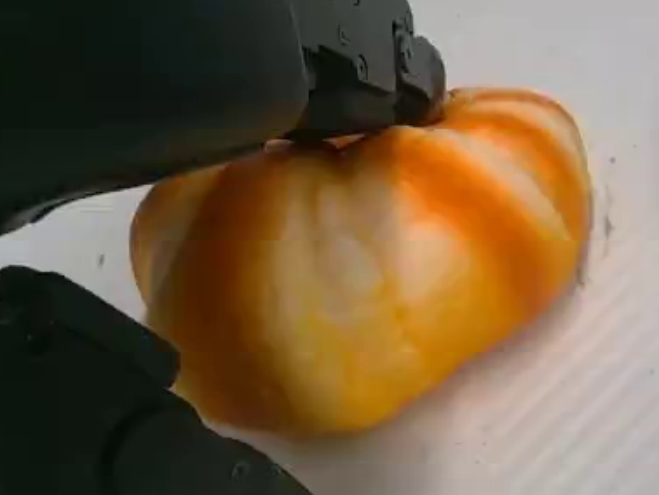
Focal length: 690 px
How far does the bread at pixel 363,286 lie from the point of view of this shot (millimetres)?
137 mm

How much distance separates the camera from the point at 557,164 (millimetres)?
155 mm

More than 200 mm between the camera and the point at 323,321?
no

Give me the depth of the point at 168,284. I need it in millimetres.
142 mm

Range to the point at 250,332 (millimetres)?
137 mm

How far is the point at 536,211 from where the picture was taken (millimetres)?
146 mm

